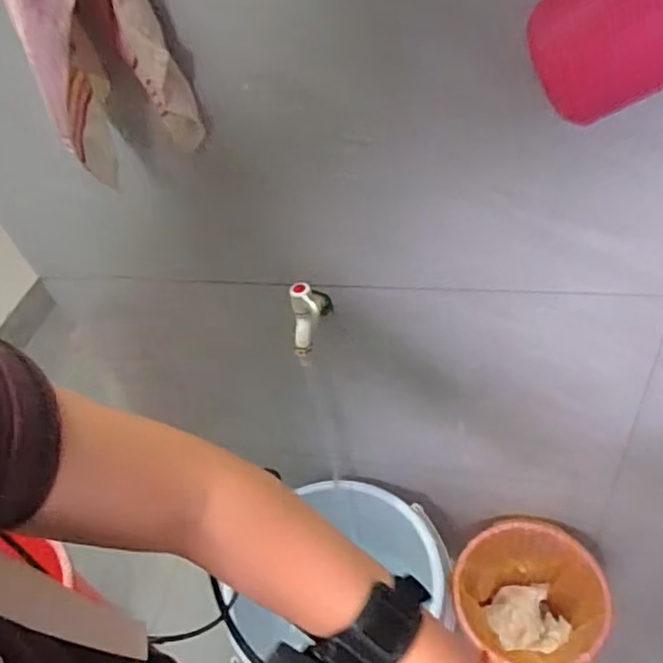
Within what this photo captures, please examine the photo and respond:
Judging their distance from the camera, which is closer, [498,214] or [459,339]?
[498,214]

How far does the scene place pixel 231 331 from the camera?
823 mm

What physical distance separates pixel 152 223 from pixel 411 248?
0.304 meters

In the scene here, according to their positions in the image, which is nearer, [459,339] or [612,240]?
[612,240]

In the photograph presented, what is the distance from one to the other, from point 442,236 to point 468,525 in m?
0.618

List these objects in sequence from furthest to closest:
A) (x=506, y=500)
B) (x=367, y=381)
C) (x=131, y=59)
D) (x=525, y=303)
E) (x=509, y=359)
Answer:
1. (x=506, y=500)
2. (x=367, y=381)
3. (x=509, y=359)
4. (x=525, y=303)
5. (x=131, y=59)

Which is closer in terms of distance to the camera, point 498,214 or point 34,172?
point 498,214

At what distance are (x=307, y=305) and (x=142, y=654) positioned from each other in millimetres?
401

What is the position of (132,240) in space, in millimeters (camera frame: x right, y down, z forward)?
(-243, -110, 760)

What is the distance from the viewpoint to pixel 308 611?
335 mm

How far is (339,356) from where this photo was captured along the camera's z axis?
32.22 inches

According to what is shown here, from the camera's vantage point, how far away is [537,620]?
3.373 ft

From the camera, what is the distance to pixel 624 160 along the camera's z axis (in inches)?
22.00

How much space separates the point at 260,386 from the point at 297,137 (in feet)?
1.227

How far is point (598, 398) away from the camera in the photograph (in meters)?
0.793

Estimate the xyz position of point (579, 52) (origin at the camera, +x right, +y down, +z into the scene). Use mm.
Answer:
(171, -192, 438)

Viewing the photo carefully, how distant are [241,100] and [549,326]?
415 millimetres

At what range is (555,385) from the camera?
0.794 m

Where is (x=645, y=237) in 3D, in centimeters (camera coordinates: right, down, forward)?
(30.6, -9.0, 60.4)

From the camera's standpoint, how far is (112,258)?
0.788 metres

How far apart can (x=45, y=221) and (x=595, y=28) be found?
0.636 metres

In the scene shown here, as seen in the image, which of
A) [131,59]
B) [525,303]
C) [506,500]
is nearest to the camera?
[131,59]

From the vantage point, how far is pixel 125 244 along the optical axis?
76.8cm
